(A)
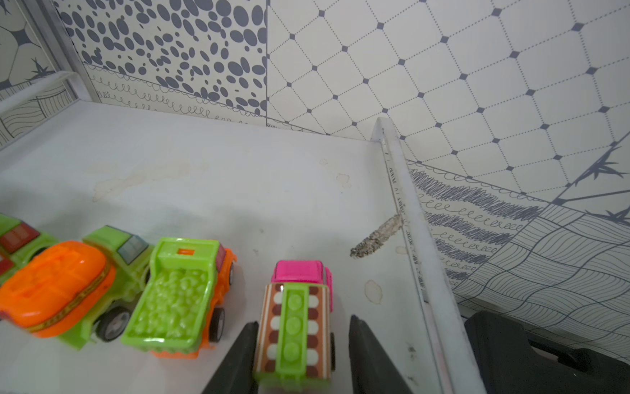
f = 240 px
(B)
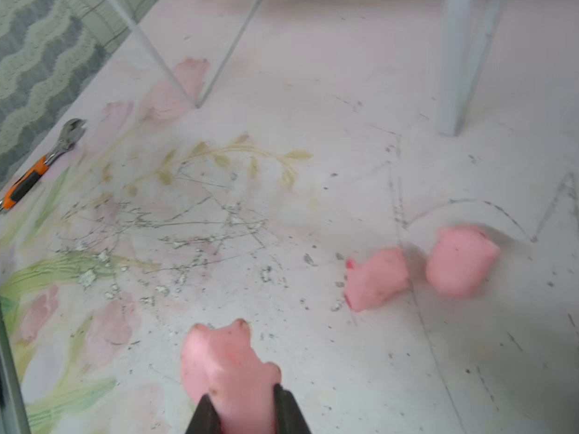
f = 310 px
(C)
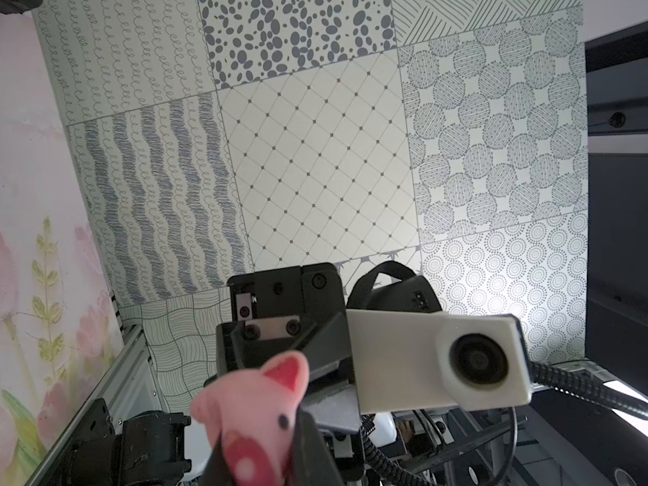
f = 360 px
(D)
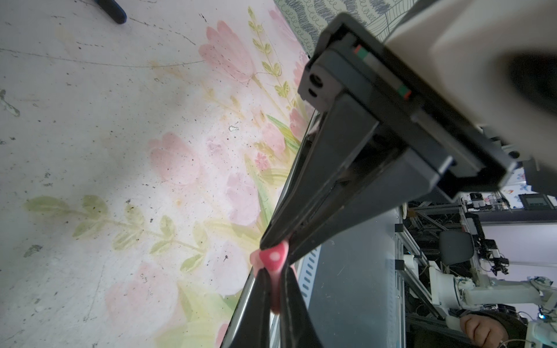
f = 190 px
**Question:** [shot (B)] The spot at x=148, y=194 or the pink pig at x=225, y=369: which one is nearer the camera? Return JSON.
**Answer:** {"value": "pink pig at x=225, y=369"}

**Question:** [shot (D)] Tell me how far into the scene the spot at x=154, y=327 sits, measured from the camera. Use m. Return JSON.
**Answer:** {"value_m": 0.194}

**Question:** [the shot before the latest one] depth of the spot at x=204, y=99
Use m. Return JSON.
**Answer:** {"value_m": 0.643}

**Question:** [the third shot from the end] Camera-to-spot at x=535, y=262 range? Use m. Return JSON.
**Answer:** {"value_m": 0.214}

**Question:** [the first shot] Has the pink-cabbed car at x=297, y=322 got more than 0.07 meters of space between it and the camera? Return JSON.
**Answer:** {"value": true}

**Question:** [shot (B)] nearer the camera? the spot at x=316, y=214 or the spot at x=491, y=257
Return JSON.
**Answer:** {"value": "spot at x=491, y=257"}

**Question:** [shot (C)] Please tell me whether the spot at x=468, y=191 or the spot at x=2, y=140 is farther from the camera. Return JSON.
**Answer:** {"value": "spot at x=468, y=191"}

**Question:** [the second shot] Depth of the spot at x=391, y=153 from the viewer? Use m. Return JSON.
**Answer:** {"value_m": 0.278}

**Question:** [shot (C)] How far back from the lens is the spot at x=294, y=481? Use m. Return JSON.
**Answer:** {"value_m": 0.073}

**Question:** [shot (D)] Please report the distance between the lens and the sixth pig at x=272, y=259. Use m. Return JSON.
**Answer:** {"value_m": 0.090}

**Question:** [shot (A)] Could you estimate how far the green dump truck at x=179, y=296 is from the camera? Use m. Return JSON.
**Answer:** {"value_m": 0.087}

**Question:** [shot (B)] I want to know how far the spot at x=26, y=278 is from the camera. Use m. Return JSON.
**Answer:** {"value_m": 0.371}

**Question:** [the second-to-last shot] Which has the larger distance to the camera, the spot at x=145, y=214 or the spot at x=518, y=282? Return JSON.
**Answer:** {"value": "spot at x=518, y=282"}

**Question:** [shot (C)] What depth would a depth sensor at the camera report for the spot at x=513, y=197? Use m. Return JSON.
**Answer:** {"value_m": 0.783}

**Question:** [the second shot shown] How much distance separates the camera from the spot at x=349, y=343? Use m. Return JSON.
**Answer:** {"value_m": 0.223}

